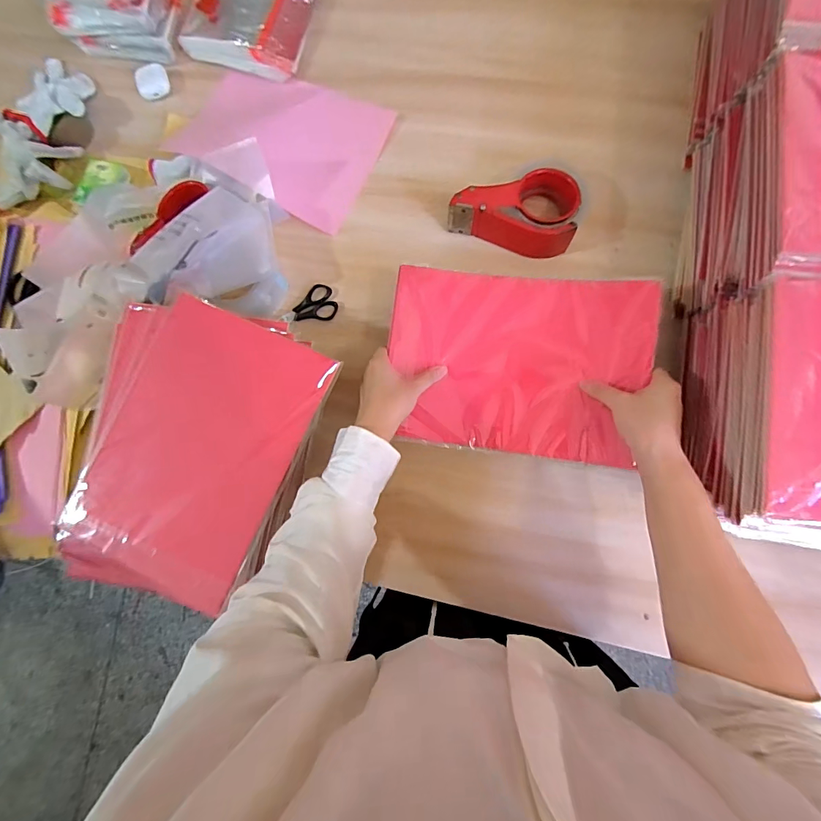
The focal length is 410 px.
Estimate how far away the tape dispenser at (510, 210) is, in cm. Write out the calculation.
Edge pixels: (448, 210), (579, 210)
Physical size ≈ 17.3 cm
Size in the image = 579 - 448 = 131 px
Distance = focal length × physical size / size in the image = 410 × 17.3 / 131 = 54.1 cm
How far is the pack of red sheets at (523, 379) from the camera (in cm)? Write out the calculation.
Edge pixels: (387, 348), (656, 348)
Physical size ≈ 31.5 cm
Size in the image = 656 - 387 = 269 px
Distance = focal length × physical size / size in the image = 410 × 31.5 / 269 = 48.0 cm
